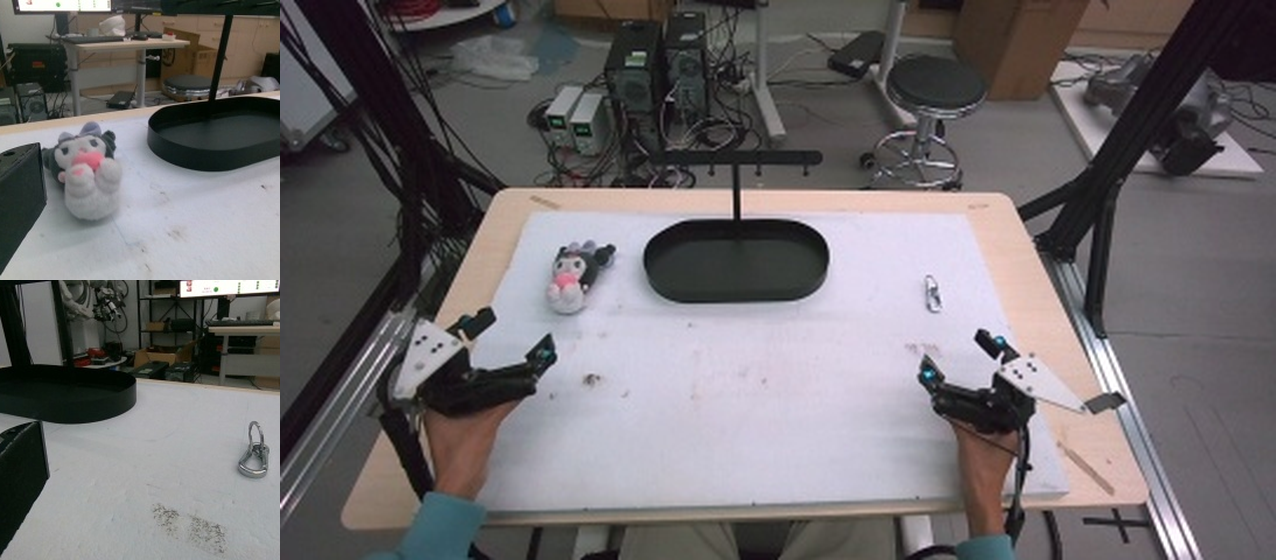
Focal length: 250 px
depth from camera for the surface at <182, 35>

About 220.4 centimetres.

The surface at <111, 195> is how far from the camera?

20.4 centimetres or so.

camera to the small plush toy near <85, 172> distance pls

That's 19.6 centimetres.

